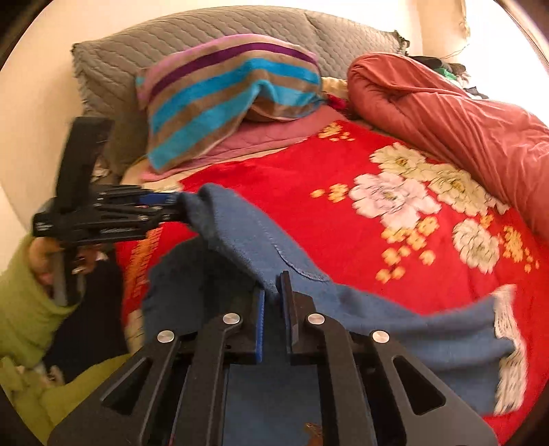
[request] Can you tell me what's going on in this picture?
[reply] A gripper reaches over dark blue fabric draped on a bed with a red floral cover, while someone in a yellow-green sleeve holds a black handheld device at the left.
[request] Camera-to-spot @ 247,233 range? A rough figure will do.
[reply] 6 inches.
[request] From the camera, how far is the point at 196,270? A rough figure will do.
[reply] 9 inches.
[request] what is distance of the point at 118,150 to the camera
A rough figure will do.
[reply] 23 inches.
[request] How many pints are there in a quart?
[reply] Two pints
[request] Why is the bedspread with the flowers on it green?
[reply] The flowered bedspread is actually red, not green.
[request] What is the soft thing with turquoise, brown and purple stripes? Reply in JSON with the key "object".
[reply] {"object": "pillow"}
